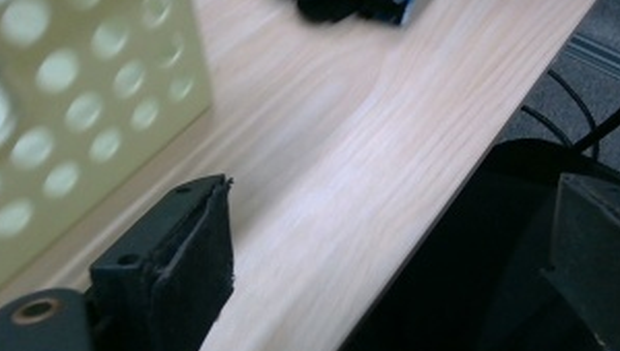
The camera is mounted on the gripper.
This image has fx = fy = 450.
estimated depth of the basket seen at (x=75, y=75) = 117 millimetres
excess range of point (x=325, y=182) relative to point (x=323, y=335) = 27 millimetres
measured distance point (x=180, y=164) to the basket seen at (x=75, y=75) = 51 millimetres
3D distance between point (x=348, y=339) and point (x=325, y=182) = 52 millimetres
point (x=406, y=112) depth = 172 millimetres
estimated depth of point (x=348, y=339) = 129 millimetres
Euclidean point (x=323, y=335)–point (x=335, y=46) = 120 millimetres
